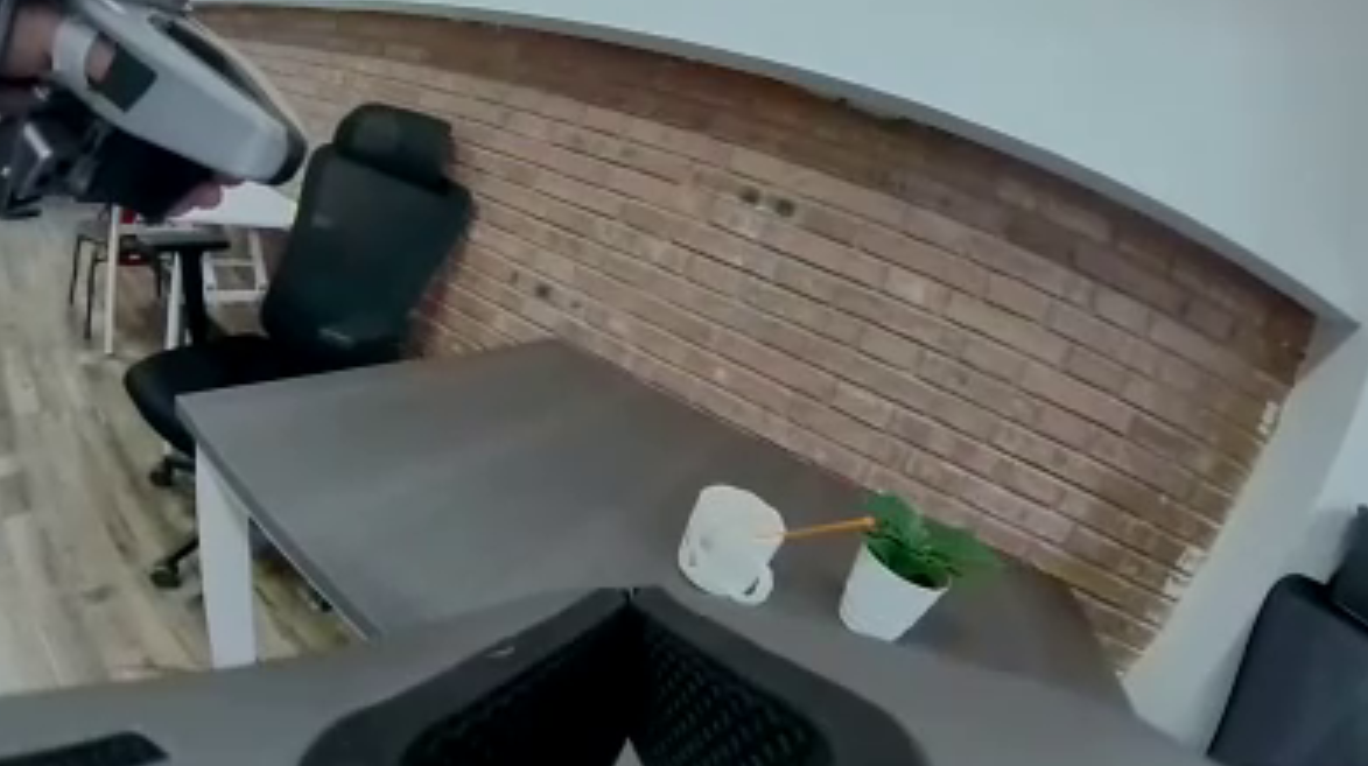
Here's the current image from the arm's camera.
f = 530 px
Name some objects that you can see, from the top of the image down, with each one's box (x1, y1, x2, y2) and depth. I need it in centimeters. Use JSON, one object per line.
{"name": "black office chair", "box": [122, 105, 472, 486], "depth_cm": 127.3}
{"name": "white mug", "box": [679, 486, 784, 605], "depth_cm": 51.8}
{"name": "green potted plant", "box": [840, 493, 997, 640], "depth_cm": 51.3}

